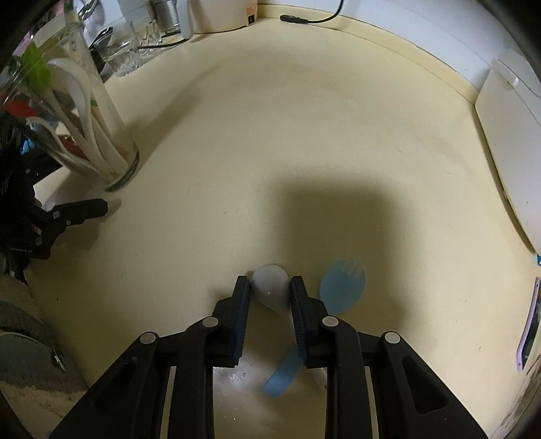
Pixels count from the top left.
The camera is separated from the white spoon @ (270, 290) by 12.4 centimetres.
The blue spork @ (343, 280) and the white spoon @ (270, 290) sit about 6.4 centimetres from each other.
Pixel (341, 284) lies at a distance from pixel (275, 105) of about 20.2 centimetres.
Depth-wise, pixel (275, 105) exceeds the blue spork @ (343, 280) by 5.6 centimetres.
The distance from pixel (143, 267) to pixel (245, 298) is 11.7 centimetres.
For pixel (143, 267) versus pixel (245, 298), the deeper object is pixel (143, 267).
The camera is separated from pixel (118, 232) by 17.2 centimetres.
